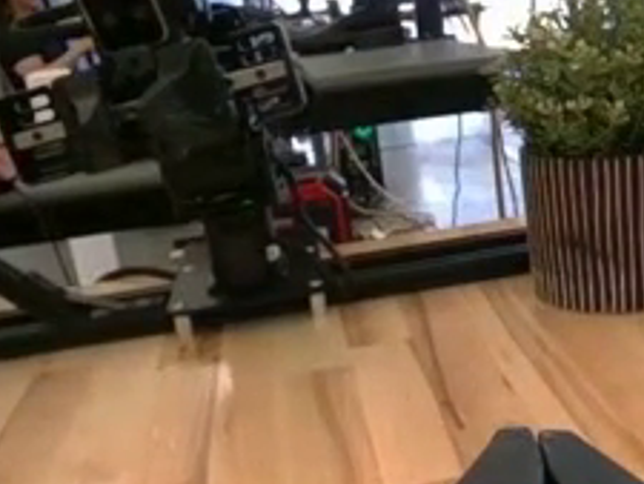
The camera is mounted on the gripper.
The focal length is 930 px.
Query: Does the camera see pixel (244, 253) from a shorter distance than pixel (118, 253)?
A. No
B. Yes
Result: B
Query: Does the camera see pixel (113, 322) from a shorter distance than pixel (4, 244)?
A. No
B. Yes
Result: B
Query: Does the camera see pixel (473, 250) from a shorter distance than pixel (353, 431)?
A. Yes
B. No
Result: B
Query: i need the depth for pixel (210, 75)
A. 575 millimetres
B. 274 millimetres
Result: A
